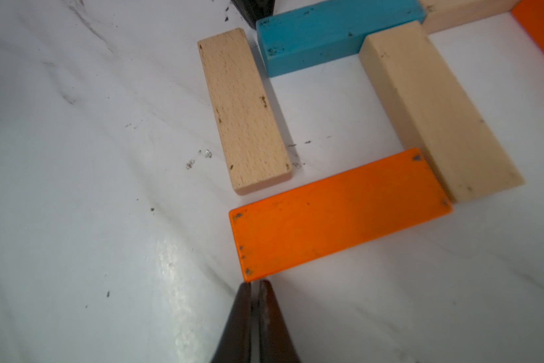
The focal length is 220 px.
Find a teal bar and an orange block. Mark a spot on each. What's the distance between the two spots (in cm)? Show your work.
Teal bar: pixel (310, 35), depth ≈ 12.2 cm
Orange block: pixel (386, 196), depth ≈ 9.2 cm
Gap in the image plane ≈ 8.3 cm
Depth gap = 12.2 - 9.2 = 3.0 cm
Straight-line distance = √(gap in the image plane² + depth gap²) = √(8.3² + 3.0²) = 8.8 cm
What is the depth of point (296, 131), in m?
0.12
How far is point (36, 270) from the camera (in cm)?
11.2
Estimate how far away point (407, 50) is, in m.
0.11
